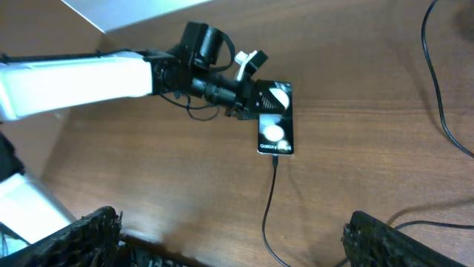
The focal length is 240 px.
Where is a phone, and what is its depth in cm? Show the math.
Location: (275, 123)
Edge pixels: (258, 118), (292, 118)
Size in pixels = 292 - 258 = 34 px
Actual size ~ 6.7 cm
Distance from the camera = focal length * actual size / size in pixels = 240 * 6.7 / 34 = 47.3 cm
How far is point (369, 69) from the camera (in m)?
0.463
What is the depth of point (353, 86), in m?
0.464
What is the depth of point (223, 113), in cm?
58.3
